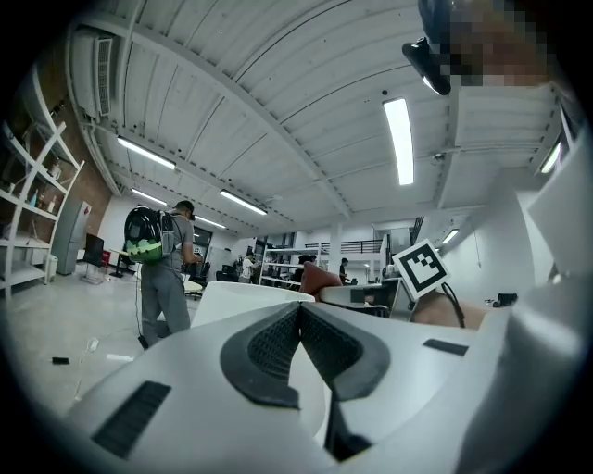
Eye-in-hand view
**From this vantage point, how far off is point (270, 203)? (Unit: m) Leave out the unit.**
3.56

**Need depth of point (233, 219) from the camera. (Unit: m) Leave out the unit.**
4.80

**What's the distance from my viewpoint to point (319, 197)? (Unit: m) Leave out the unit.**
3.04

**Point (405, 198) nearer to the lens than point (254, 134)? (Y/N)**
N.

**depth from camera for point (261, 218)
(Unit: m) Leave out the unit.**
4.43

**how far away is point (402, 225) from the camera in this shot
(Unit: m) Leave out the unit.**
5.22

